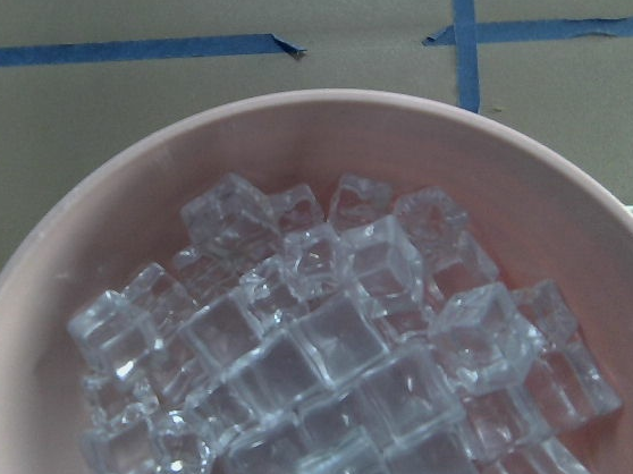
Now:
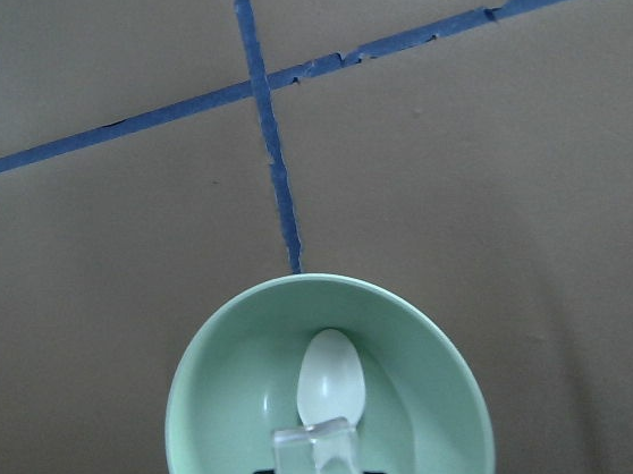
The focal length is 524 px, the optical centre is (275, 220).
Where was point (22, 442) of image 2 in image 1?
out of view
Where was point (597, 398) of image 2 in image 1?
out of view
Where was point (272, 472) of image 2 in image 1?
out of view
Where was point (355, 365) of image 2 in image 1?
out of view
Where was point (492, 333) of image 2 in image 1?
out of view
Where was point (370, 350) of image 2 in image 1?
out of view
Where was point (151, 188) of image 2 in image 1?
out of view
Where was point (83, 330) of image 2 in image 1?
out of view
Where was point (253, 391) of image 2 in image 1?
out of view
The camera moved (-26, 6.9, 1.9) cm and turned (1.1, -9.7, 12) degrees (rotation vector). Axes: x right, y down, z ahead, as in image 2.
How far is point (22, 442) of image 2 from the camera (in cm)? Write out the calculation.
Match in image 1: out of view, so can't triangulate
Estimated depth ~ 31.5 cm
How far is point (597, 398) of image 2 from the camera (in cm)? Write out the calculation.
Match in image 1: out of view, so can't triangulate
Estimated depth ~ 24.0 cm
